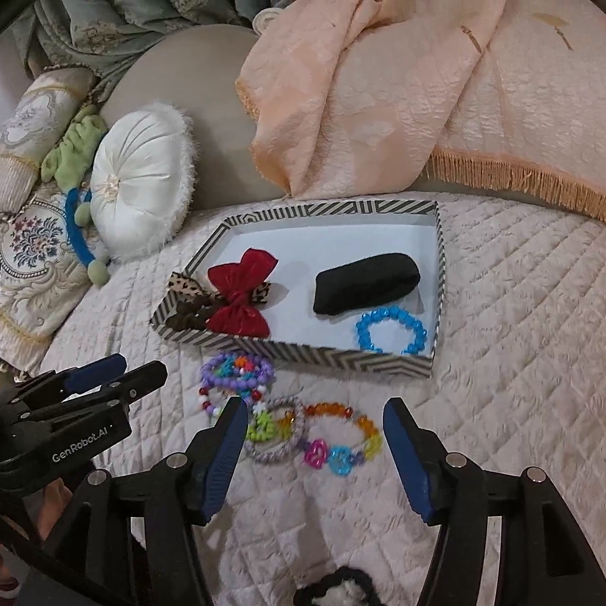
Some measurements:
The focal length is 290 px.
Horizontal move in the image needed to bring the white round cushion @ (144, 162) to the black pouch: right.
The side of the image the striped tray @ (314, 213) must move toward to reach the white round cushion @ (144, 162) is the left.
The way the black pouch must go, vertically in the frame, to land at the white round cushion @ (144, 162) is up.
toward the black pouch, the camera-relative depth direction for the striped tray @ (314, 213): closer
